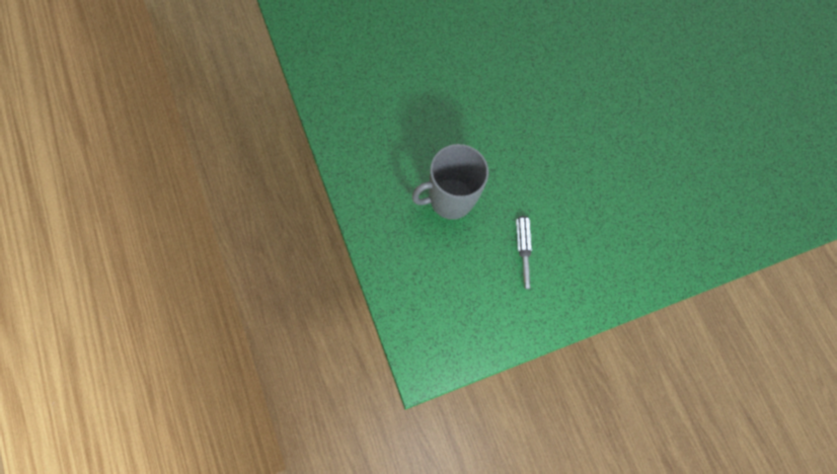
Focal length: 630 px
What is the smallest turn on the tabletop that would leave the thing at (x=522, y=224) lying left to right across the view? Around 89 degrees.
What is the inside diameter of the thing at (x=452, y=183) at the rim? Around 8.1 centimeters.
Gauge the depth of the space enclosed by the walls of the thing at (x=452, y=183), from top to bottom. Around 11.3 centimeters.
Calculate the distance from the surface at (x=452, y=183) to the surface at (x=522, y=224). Around 13.5 centimeters.
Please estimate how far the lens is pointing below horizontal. Around 72 degrees.
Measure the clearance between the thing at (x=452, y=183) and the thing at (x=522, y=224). Around 7.3 centimeters.
